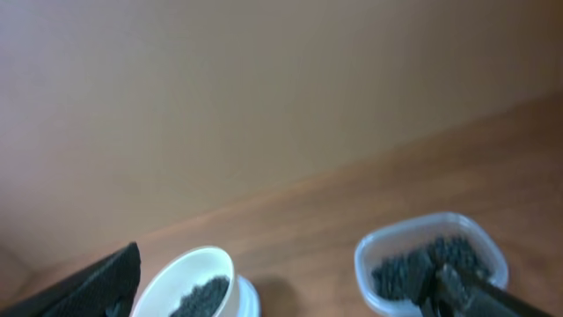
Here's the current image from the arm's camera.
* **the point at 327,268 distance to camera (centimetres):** 47.5
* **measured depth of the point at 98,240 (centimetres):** 84.0
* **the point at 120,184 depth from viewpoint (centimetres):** 73.3
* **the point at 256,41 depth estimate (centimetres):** 54.8
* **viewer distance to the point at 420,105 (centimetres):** 60.6
